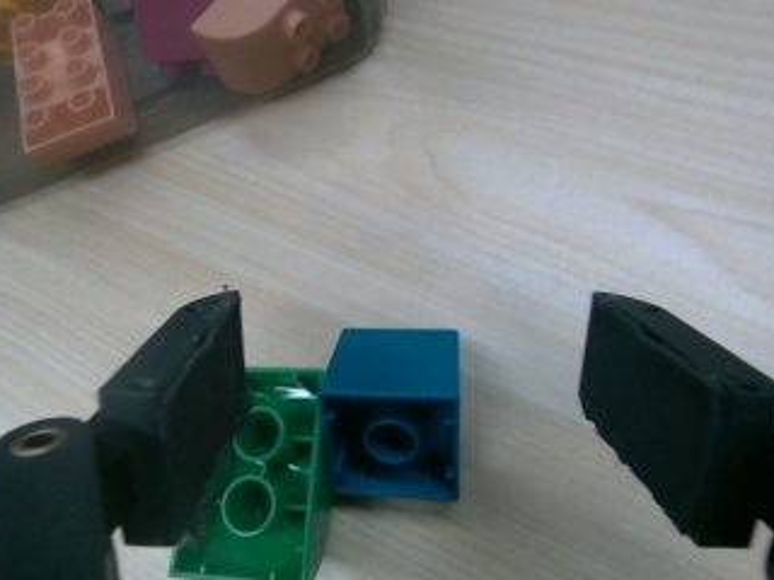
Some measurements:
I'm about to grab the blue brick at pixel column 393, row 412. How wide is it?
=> About 3.0 cm.
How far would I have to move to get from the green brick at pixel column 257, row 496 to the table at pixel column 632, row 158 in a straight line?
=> About 14.7 cm.
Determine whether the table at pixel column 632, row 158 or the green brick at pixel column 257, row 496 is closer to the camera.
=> The green brick.
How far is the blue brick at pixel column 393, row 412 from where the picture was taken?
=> About 12.2 cm.
